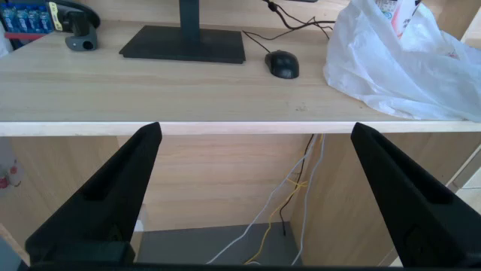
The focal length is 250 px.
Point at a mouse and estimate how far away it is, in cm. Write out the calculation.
Pixel: (281, 60)
Opposite edges: (267, 64), (298, 64)
Span in pixels = 298 - 267 = 31 px
Physical span: about 5.7 cm
Depth = focal length * physical span / span in pixels = 250 * 5.7 / 31 = 46.0 cm
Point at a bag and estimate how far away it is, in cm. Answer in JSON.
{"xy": [411, 75], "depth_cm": 33.8}
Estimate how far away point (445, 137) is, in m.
0.491
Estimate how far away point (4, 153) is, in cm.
39.1
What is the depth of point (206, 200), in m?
1.131
